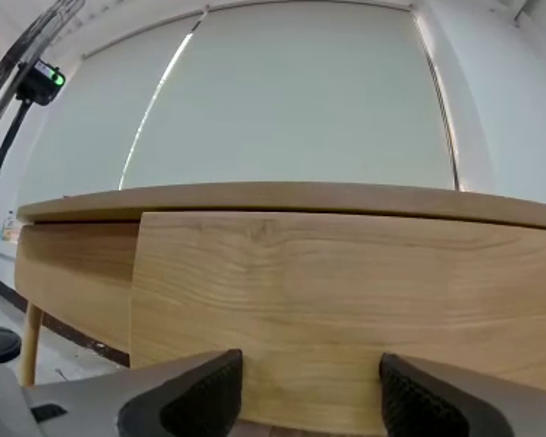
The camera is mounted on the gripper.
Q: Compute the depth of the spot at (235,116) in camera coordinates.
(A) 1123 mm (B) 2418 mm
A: A
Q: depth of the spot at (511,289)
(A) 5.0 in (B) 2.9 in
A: B
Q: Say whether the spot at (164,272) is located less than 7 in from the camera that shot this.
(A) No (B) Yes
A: B
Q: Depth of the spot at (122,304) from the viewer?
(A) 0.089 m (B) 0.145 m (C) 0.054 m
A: B
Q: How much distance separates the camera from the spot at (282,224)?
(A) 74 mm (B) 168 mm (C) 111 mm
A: C
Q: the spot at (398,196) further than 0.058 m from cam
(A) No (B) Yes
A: B
